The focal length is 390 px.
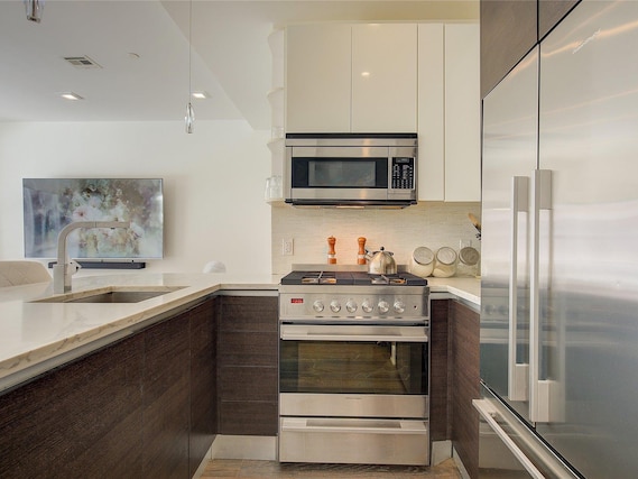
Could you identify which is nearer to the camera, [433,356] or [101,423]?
[101,423]

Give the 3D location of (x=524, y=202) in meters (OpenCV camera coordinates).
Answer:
(0.51, -0.09, 0.97)

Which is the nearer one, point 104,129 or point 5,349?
point 5,349

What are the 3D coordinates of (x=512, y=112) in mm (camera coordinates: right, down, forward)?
(554, -362, 1106)

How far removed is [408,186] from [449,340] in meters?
0.88

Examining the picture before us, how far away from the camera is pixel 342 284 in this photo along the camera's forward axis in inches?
77.6

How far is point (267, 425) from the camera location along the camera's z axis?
204cm

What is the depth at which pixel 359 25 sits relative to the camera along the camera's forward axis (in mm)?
2287

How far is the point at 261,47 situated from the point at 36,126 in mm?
3937

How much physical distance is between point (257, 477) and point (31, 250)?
15.0ft

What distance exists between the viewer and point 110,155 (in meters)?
4.96

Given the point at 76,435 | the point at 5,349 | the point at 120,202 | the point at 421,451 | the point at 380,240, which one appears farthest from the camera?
the point at 120,202

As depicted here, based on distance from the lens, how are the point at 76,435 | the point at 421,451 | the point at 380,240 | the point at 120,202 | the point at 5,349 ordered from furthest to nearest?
the point at 120,202
the point at 380,240
the point at 421,451
the point at 76,435
the point at 5,349

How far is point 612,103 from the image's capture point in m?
0.71

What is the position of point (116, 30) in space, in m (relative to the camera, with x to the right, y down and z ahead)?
(-1.42, -1.46, 2.74)

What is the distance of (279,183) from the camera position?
2403 mm

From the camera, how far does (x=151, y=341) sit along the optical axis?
1287 mm

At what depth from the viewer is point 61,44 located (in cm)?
297

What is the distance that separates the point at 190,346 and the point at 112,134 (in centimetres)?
427

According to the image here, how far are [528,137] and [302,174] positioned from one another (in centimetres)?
142

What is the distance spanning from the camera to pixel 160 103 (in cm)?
426

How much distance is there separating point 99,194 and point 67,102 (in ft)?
3.69

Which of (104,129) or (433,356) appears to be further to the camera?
(104,129)
